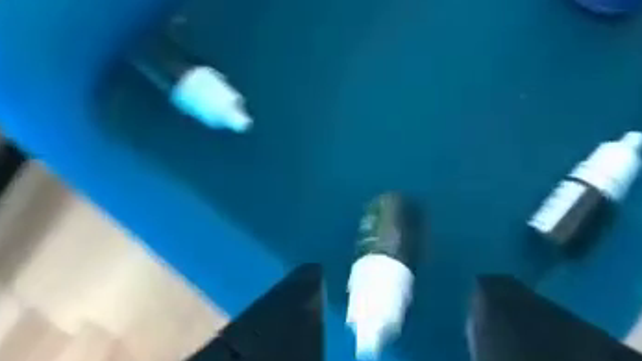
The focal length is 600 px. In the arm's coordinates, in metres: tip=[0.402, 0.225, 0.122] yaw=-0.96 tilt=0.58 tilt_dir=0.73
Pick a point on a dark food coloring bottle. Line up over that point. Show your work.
Dark food coloring bottle: at (380, 273)
Going straight down, the gripper lands at: (401, 306)
Offset right in the image ≈ -0.006 m
Offset up in the image ≈ 0.010 m
Image right, in the arm's axes = (cos(yaw), sin(yaw)) = (cos(-0.96), sin(-0.96)) = (0.574, -0.819)
Image up, in the arm's axes = (-sin(yaw), cos(yaw)) = (0.819, 0.574)
Move = offset right × image right + offset up × image up = -0.006 × (0.574, -0.819) + 0.010 × (0.819, 0.574) = (0.005, 0.011) m
New position = tip + move = (0.402, 0.225) + (0.005, 0.011) = (0.407, 0.236) m
Length of the move = √(0.005² + 0.011²) = 0.012 m
Lined up to begin with (within 0.02 m)? 0.012 < 0.02, so yes
